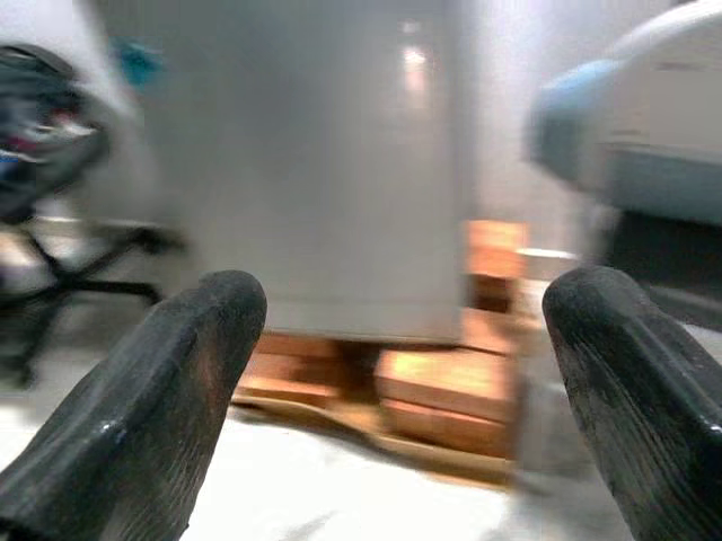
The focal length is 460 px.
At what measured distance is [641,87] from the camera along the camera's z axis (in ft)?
1.311

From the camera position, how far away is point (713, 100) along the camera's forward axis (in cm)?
38.1

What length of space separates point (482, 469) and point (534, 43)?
2.578 ft

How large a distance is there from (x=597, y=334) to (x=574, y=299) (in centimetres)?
1.0

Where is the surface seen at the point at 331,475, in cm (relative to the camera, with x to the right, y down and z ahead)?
(-5.2, 39.3, 84.7)

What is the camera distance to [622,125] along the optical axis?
44.8 centimetres

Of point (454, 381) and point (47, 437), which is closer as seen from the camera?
point (47, 437)

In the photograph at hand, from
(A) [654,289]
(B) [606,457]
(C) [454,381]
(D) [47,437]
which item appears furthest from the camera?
(C) [454,381]

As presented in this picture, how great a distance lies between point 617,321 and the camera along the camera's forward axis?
75 millimetres

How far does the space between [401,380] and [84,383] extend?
74.6 centimetres

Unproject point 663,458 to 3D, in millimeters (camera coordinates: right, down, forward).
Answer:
(42, 27, 63)

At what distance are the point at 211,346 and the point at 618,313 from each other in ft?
0.225

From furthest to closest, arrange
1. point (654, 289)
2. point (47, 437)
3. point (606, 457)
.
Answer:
point (654, 289) > point (606, 457) > point (47, 437)

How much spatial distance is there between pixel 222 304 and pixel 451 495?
844 mm

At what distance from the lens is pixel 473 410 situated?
2.512 ft

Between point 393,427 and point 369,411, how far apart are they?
91mm

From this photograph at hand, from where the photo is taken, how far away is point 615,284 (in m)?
0.085

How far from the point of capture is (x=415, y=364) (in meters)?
0.794

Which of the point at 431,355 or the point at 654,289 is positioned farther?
the point at 431,355

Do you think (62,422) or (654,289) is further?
(654,289)

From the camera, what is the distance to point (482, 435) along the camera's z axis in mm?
787

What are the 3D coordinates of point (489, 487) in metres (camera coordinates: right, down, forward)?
(0.231, 0.395, 0.802)

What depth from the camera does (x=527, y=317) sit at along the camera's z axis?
1.029 m
